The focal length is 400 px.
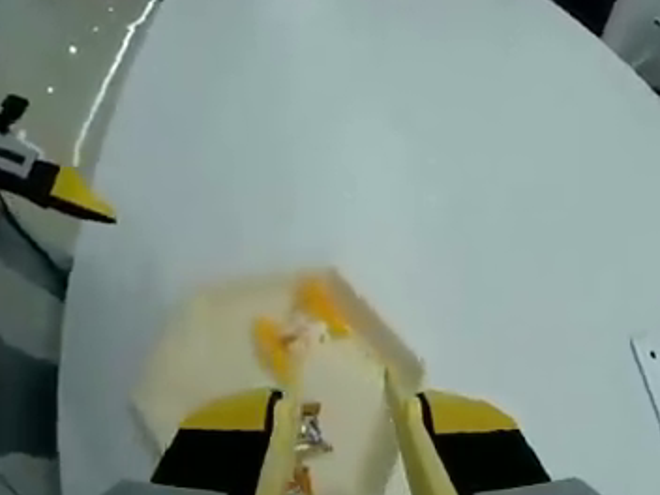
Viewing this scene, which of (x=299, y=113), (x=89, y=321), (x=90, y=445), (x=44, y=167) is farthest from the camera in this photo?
(x=299, y=113)

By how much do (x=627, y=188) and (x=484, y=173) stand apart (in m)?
0.26

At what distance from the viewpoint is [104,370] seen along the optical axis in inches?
11.71

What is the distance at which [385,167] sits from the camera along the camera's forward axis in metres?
0.46

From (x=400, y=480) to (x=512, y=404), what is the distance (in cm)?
12.1

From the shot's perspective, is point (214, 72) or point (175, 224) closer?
point (175, 224)

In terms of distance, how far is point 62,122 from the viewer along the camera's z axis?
6.780 feet

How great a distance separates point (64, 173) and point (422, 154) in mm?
395

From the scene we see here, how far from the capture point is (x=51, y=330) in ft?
1.05

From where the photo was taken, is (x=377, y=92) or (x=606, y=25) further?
(x=606, y=25)

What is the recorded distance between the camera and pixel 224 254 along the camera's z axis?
37.4 cm

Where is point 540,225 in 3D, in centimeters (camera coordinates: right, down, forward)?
(25.0, -2.3, 42.4)

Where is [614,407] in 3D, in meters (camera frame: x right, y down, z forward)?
(0.281, 0.169, 0.300)

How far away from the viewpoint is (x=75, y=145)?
1.97m

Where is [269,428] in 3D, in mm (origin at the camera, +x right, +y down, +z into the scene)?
(-15, 42, 85)

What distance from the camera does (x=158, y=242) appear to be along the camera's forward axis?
1.228ft

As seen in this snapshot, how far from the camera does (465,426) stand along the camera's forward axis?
82mm

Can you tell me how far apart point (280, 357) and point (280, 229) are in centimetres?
13.9

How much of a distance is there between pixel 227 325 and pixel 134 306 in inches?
3.74

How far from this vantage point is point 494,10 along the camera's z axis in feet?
2.72

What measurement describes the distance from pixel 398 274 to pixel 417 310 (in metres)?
0.04

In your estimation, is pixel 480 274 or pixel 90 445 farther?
pixel 480 274

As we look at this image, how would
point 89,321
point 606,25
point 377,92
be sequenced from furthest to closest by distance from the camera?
point 606,25 > point 377,92 > point 89,321
